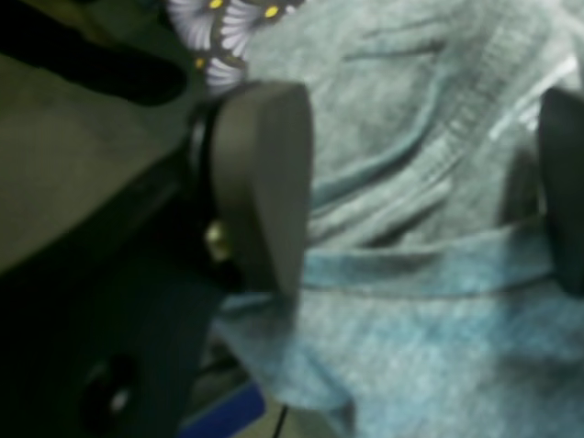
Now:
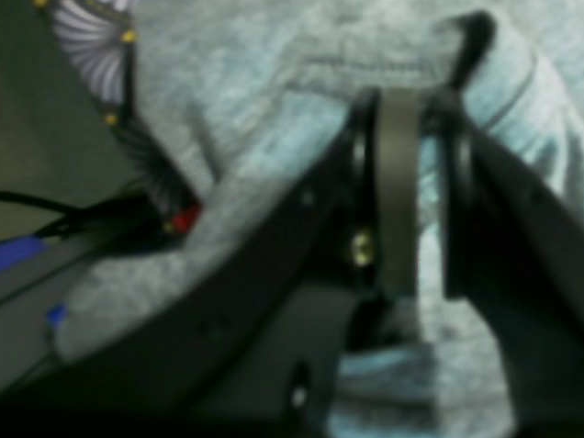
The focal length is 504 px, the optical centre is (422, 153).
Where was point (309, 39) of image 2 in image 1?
[360, 29]
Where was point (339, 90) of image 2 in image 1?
[378, 51]
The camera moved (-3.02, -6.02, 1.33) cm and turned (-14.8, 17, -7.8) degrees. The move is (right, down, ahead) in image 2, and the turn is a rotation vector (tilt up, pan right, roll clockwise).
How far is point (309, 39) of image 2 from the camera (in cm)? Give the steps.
Match in image 1: (360, 29)
Lens distortion: small
With the camera's turn undone = (360, 29) rotated by (14.8, -17, 7.8) degrees = (212, -162)
Disparity in y = -162 - 39 = -201 px
Pixels from centre = -162 - 153 = -315 px
Depth = (focal length * move down - pixels from centre * move ahead) / disparity = (504 * (-6.02) - (-315) * 1.33) / (-201) = (-3034.08 - (-418.95)) / (-201) = -2615.13 / (-201) = 13.0 cm
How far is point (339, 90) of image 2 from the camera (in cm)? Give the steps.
Match in image 1: (378, 51)
Lens distortion: small
With the camera's turn undone = (378, 51) rotated by (14.8, -17, 7.8) degrees = (233, -127)
Disparity in y = -127 - 90 = -217 px
Pixels from centre = -127 - 153 = -280 px
Depth = (focal length * move down - pixels from centre * move ahead) / disparity = (504 * (-6.02) - (-280) * 1.33) / (-217) = (-3034.08 - (-372.4)) / (-217) = -2661.68 / (-217) = 12.3 cm
